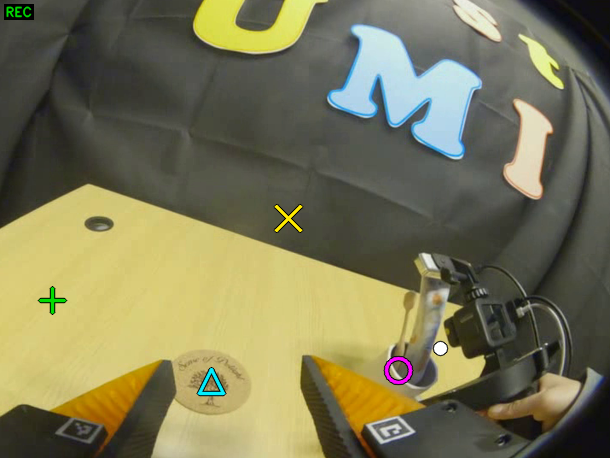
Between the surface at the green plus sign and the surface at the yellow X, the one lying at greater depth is the surface at the yellow X.
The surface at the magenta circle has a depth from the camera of 30.0 centimeters.
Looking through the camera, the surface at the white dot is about 48.3 centimeters away.
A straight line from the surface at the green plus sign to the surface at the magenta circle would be 46.7 centimeters long.
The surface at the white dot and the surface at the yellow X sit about 54.1 centimeters from each other.
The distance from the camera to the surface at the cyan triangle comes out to 24.4 centimeters.
